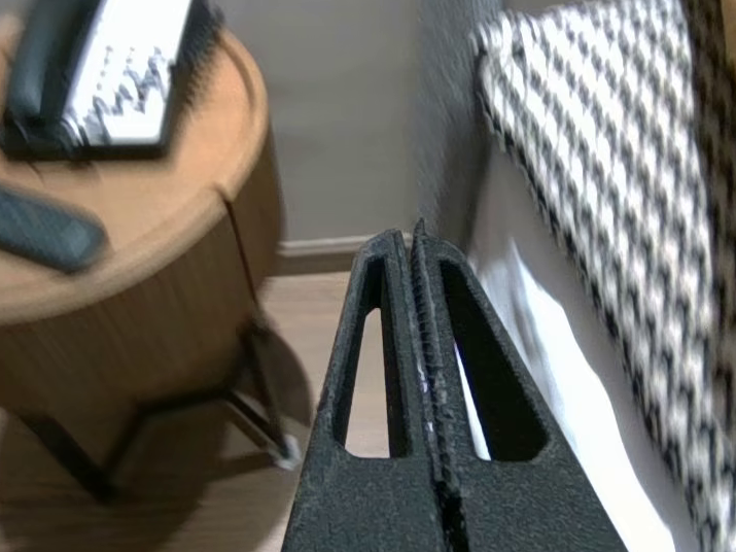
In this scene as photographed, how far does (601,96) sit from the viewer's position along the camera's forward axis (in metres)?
0.452

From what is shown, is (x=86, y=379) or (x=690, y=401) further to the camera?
(x=86, y=379)

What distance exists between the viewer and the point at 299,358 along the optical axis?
44.26 inches

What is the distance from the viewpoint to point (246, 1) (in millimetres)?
807

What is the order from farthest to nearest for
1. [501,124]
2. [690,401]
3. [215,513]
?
[215,513], [501,124], [690,401]

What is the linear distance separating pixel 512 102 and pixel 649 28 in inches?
4.06

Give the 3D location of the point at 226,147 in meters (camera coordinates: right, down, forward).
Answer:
(-0.124, -0.112, 0.574)

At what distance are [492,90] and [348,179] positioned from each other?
1.821 feet

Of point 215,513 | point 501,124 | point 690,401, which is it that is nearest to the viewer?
point 690,401

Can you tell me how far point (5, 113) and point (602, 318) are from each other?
1.627ft

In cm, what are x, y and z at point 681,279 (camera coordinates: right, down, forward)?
(17.3, 0.2, 37.5)

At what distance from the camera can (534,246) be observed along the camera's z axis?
0.520 meters

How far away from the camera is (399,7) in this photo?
2.730 feet

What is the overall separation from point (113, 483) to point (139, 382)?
19.73 inches

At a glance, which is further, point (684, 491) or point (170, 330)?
point (170, 330)

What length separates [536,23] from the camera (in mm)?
527

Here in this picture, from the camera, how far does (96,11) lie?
61.6cm

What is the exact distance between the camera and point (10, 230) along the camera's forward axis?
19.52 inches

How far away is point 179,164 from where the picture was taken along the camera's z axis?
563mm

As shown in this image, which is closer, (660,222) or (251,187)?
(660,222)

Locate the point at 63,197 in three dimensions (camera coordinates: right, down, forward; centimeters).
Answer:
(-25.6, -6.6, 54.2)

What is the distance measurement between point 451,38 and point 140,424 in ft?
2.533

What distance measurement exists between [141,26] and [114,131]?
0.422ft
